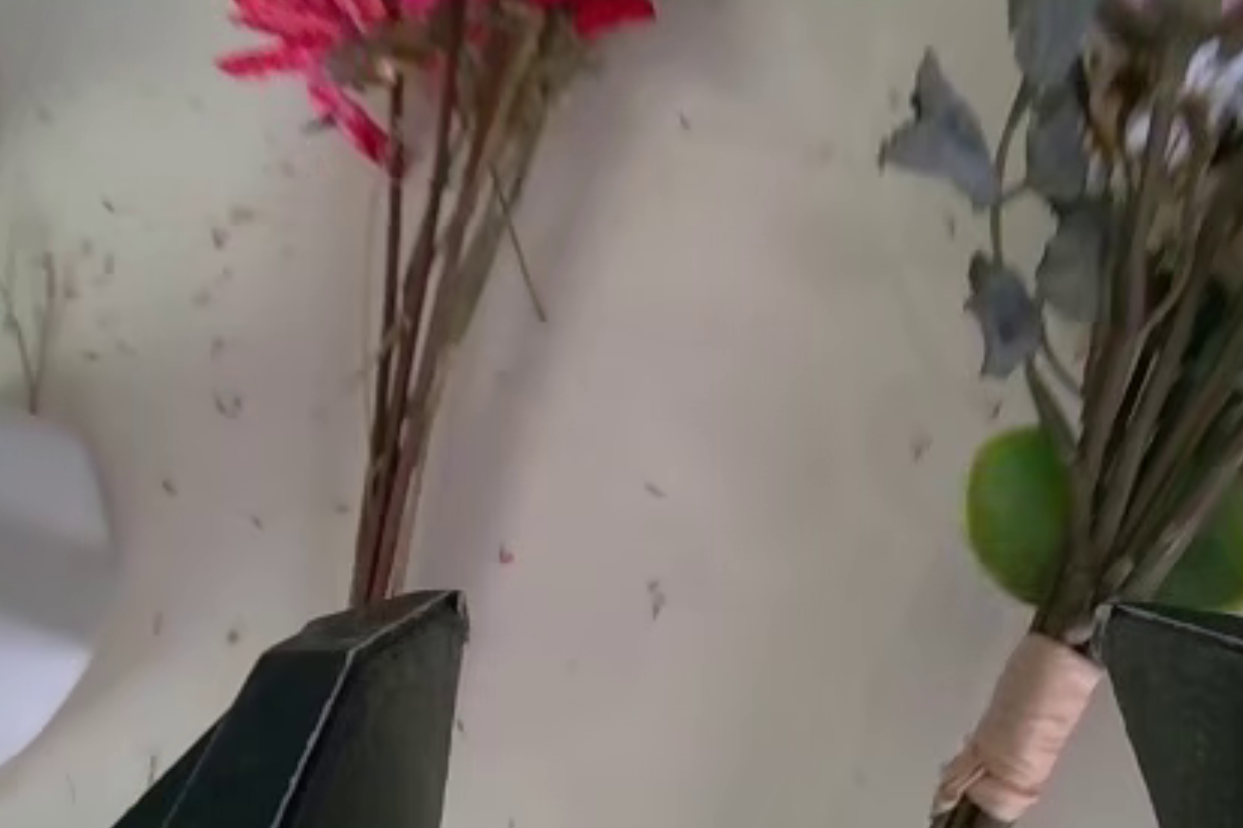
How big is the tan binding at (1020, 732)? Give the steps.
True span ≈ 2.5 cm
Edges: (980, 805), (1069, 647)
Span in pixels = sqrt((1069 - 980)^2 + (805 - 647)^2) = 181 px
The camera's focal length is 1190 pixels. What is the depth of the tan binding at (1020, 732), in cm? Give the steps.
Distance = focal length * true span / span in pixels = 1190 * 2.5 / 181 = 16.4 cm
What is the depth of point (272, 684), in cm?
7.4
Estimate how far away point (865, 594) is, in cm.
21.0
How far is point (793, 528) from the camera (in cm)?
21.6
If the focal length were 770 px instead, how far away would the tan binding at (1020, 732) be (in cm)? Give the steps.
Distance = focal length * true span / span in pixels = 770 * 2.5 / 181 = 10.6 cm
